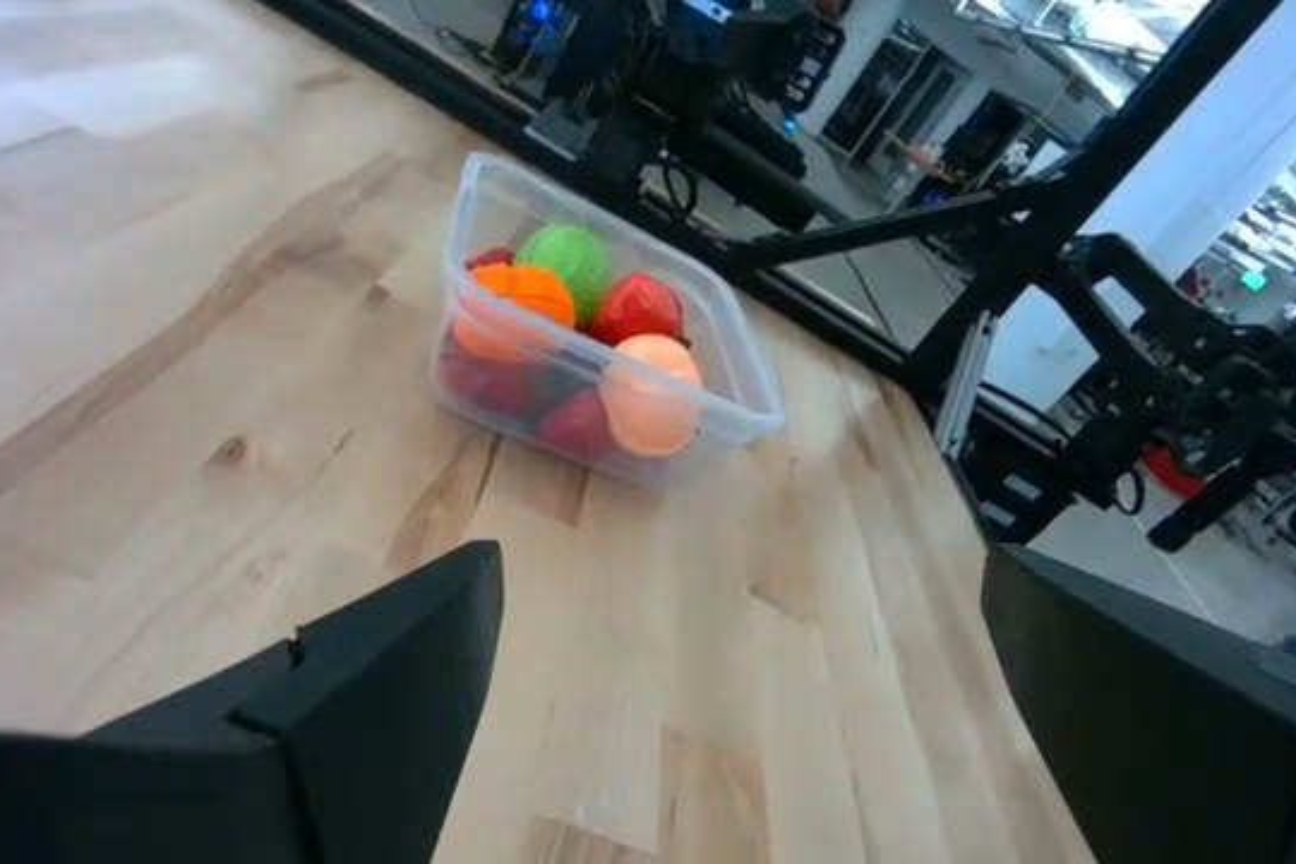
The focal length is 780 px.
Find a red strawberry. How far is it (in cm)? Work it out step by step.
Location: (577, 430)
Edge pixels: (550, 445), (606, 417)
Apparent size = √((606 - 550)² + (445 - 417)²) = 63 px
Physical size ≈ 2.7 cm
Distance from the camera = focal length · physical size / apparent size = 780 · 2.7 / 63 = 33.4 cm
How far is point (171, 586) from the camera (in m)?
0.204
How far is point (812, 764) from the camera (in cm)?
29.1
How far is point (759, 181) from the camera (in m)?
0.677
